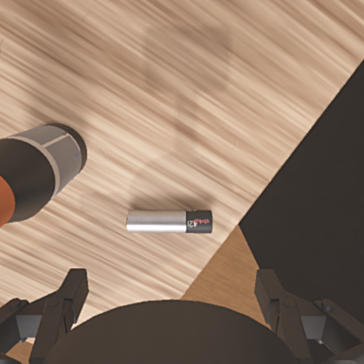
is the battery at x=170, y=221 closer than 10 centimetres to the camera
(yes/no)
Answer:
no
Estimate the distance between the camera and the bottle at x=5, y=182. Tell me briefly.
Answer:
It's roughly 12 centimetres from the lens.
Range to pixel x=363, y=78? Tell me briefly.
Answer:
It's roughly 84 centimetres from the lens.
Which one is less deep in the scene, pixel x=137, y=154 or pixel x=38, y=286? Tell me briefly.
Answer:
That would be pixel x=137, y=154.
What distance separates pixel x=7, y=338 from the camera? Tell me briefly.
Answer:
10 centimetres, roughly.
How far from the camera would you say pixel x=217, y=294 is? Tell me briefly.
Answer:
It's roughly 134 centimetres from the lens.
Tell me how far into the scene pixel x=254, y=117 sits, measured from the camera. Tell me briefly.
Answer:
Roughly 21 centimetres.
